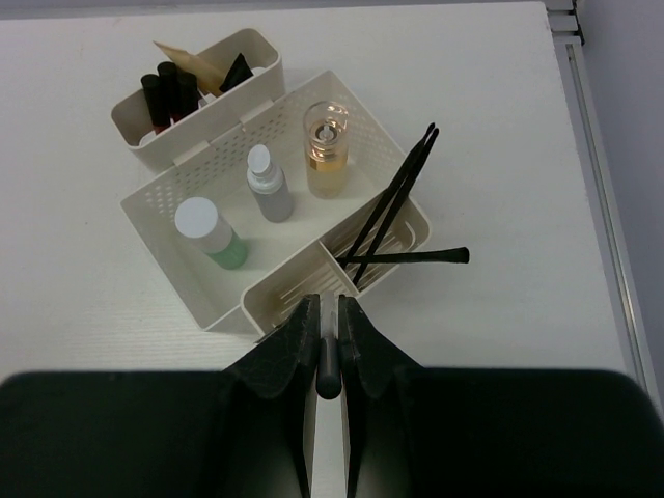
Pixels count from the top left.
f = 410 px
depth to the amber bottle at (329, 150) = 31.4 cm
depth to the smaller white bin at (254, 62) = 31.3 cm
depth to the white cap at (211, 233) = 27.9 cm
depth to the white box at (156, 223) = 34.6 cm
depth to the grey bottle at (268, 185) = 31.7 cm
